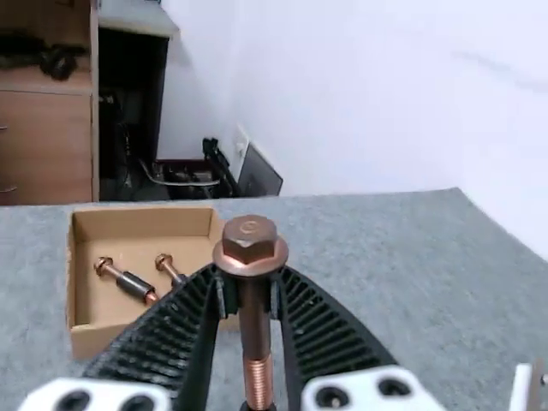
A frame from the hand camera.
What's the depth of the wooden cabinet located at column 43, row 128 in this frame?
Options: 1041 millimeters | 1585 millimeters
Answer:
1041 millimeters
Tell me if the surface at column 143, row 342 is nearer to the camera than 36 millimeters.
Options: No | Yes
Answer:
No
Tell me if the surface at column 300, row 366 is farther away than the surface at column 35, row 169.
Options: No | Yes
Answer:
No
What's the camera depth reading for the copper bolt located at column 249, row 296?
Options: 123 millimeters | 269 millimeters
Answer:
123 millimeters
